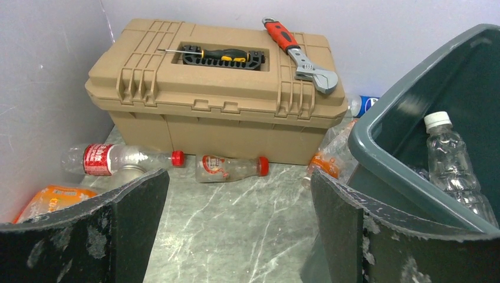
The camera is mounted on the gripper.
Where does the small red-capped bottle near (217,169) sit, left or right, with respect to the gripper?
left
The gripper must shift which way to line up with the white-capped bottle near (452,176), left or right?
right
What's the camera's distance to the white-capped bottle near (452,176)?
about 33.8 cm
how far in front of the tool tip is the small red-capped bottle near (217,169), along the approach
about 19.2 cm
